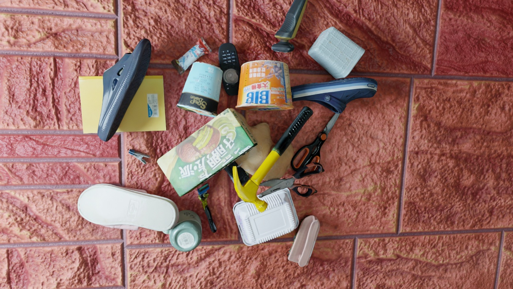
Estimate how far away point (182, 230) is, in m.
0.93
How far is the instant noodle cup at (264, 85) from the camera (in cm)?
93.9
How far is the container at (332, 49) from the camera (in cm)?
98.4
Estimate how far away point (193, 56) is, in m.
0.94
